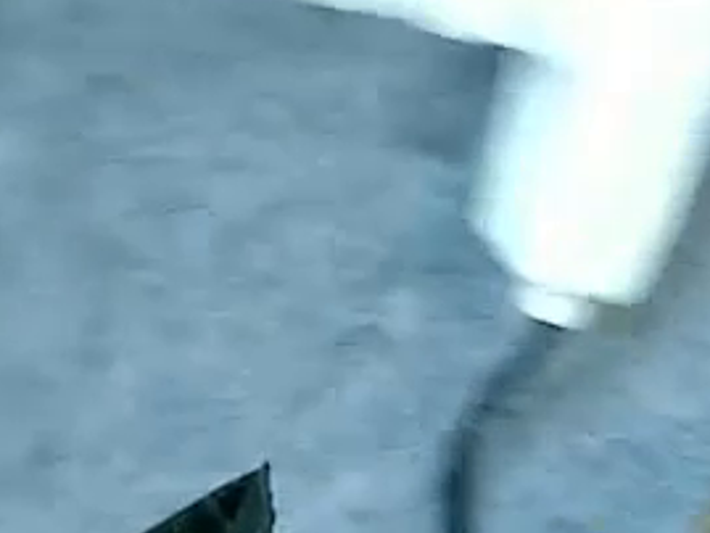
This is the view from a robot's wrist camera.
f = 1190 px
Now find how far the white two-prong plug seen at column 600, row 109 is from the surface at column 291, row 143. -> roughly 51 millimeters
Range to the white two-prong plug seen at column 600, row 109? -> roughly 180 millimeters
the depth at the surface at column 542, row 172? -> roughly 187 millimeters
